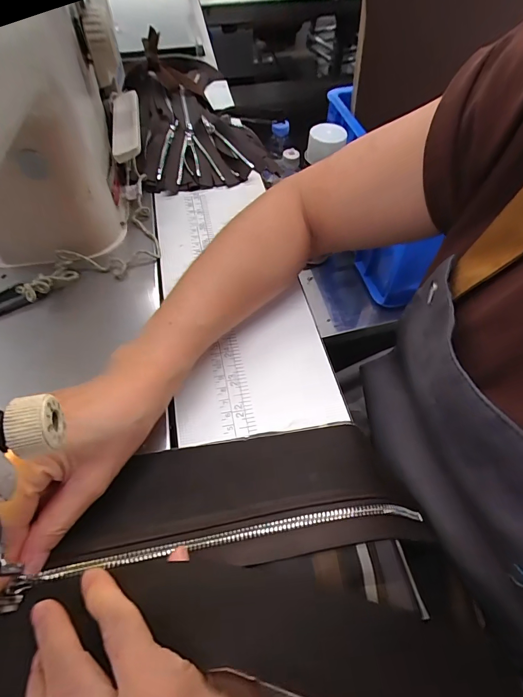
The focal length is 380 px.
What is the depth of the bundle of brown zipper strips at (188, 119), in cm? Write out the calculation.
Opposite edges: (150, 26), (246, 180)
Physical size ≈ 21.7 cm
Size in pixels = √((246 - 150)² + (180 - 26)²) = 181 px
Distance from the camera = focal length × physical size / size in pixels = 380 × 21.7 / 181 = 45.6 cm
